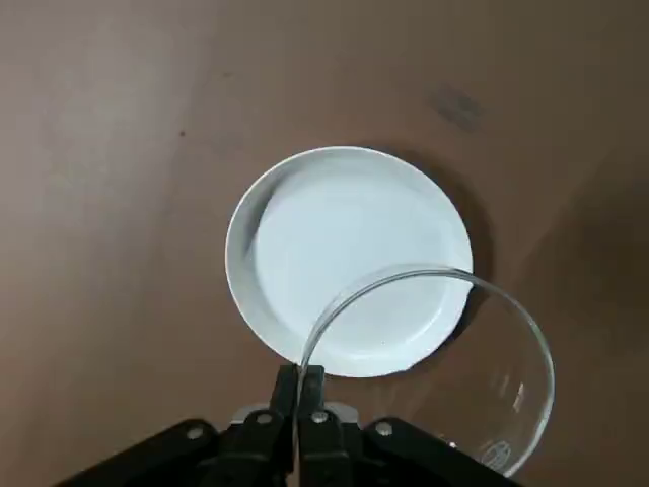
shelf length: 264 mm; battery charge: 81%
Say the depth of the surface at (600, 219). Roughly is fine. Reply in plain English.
That's 27 centimetres.
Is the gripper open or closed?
Closed on a clear rim
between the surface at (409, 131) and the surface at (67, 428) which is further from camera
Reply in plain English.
The surface at (67, 428) is the farther one.
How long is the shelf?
264 mm
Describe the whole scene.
A round, empty white plate sits on a plain brown surface. At the bottom, a black gripper pinches the rim of a clear, round container that overlaps the plate's lower right part in view. The surface has a few faint marks and shadows.
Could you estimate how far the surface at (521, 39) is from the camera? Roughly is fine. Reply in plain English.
Around 24 centimetres.
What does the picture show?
A black gripper holds a clear, round container by its rim, partly over a white plate on a brown surface.
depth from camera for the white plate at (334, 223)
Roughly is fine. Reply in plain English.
It's 30 centimetres away.
